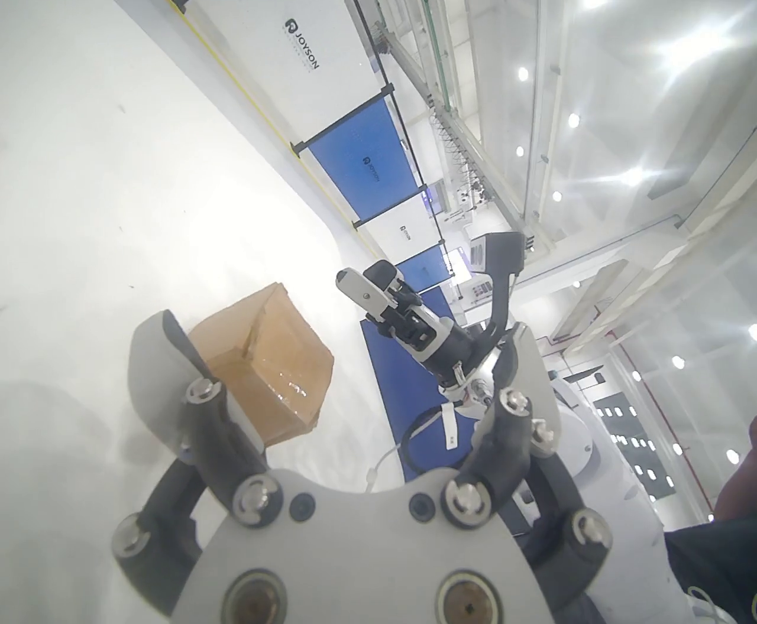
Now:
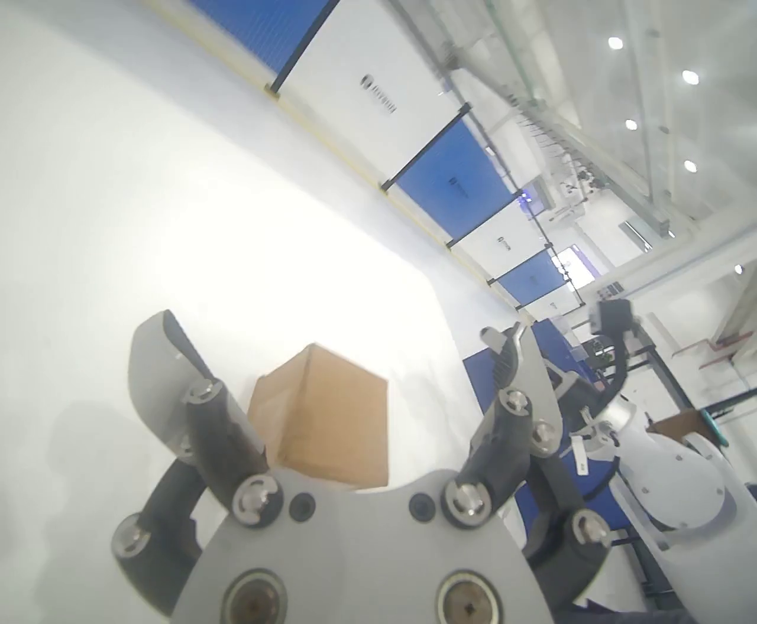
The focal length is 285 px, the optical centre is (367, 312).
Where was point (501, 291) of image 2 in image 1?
hidden
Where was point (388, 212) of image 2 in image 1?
[299, 177]
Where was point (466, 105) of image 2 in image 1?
[389, 86]
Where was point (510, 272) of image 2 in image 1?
[407, 260]
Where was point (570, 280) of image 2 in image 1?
[454, 275]
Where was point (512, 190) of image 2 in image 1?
[418, 183]
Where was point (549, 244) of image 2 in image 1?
[442, 241]
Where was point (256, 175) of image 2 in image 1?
[130, 34]
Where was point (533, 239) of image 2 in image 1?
[430, 234]
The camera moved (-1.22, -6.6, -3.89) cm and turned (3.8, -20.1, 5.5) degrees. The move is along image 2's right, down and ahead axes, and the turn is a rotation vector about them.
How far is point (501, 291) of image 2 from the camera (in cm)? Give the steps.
Same point in image 1: hidden, so can't triangulate
Depth by eye ≈ 514.2 cm
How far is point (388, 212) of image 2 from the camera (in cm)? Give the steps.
Same point in image 1: (299, 177)
Lens distortion: small
Without the rotation = (299, 177) rotated by (-3.8, 20.1, -5.5) degrees = (390, 205)
Parallax in y = 205 − 212 = -7 px, too small to triangulate
Depth by eye ≈ 314.3 cm
